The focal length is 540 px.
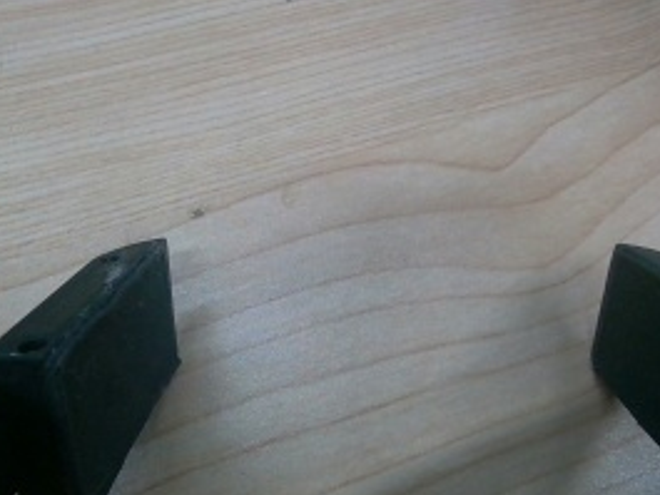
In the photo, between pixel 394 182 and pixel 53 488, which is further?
pixel 394 182

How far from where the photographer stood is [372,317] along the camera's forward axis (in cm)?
10.5

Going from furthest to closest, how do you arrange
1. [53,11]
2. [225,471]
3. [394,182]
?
[53,11], [394,182], [225,471]

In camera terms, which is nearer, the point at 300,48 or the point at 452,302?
the point at 452,302

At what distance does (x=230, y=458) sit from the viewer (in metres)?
0.094

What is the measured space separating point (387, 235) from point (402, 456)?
0.144 ft

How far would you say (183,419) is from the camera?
97 millimetres

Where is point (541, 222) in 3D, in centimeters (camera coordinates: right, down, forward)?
(4.5, -0.5, 11.5)

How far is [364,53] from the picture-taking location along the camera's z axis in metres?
0.138

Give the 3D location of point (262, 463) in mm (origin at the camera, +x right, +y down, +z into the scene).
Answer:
(-12, 38, 93)

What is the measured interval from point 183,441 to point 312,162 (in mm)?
64

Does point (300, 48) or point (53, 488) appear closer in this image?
point (53, 488)

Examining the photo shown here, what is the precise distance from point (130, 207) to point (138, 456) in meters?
0.052

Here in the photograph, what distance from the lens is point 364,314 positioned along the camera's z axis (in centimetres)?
10.6

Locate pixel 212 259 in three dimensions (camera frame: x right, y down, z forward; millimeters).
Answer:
(-24, 3, 111)

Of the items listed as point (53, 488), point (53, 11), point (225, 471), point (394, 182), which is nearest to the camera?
point (53, 488)

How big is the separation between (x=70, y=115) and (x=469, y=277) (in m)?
0.099

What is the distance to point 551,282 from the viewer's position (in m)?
0.108

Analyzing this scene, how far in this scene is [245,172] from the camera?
0.398 ft

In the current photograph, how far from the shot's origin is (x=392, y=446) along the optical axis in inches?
3.71

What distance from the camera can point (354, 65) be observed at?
0.136 meters

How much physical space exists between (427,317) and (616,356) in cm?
3.4

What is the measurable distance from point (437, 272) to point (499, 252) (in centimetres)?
1.4
